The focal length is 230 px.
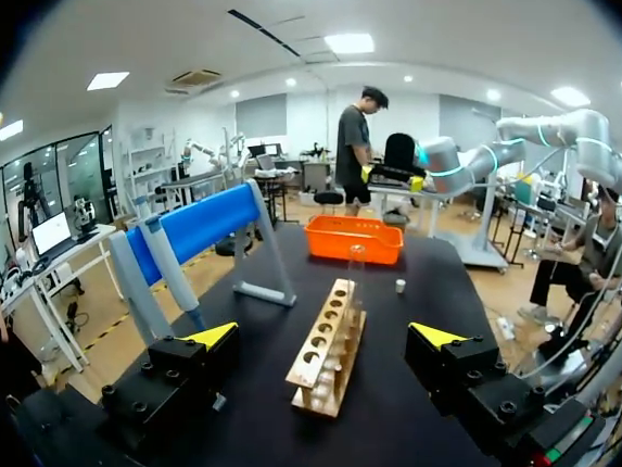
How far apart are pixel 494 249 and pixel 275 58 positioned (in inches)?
160.80

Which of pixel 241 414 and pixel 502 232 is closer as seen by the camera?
pixel 241 414

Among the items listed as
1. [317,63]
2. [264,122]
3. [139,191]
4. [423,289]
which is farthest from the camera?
[264,122]

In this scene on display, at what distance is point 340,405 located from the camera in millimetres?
268

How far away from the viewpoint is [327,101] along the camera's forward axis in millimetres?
4898

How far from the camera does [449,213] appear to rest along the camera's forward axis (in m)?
3.720

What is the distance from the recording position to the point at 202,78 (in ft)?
10.311

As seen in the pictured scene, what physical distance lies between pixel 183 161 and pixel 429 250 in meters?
3.004

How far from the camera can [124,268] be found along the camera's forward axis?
0.613 feet

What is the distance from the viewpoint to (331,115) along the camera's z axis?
5.004 meters

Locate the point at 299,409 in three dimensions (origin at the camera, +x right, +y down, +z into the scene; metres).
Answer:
(-0.021, 0.256, 0.264)

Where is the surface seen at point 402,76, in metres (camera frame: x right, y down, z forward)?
(1.670, -2.998, 3.373)

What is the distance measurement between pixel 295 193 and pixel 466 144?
4220mm

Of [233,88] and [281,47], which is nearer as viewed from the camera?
[281,47]

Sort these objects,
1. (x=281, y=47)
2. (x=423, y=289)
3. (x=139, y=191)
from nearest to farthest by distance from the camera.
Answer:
(x=423, y=289) < (x=281, y=47) < (x=139, y=191)

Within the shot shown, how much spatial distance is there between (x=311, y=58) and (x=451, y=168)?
3586 mm

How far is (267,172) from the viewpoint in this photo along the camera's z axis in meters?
2.458

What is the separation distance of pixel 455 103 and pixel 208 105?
6016 mm

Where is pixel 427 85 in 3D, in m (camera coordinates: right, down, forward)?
(2.341, -3.108, 3.599)

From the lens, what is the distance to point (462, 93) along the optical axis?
3.548 m

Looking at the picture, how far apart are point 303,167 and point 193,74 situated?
2764 millimetres

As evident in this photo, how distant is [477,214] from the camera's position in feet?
11.353
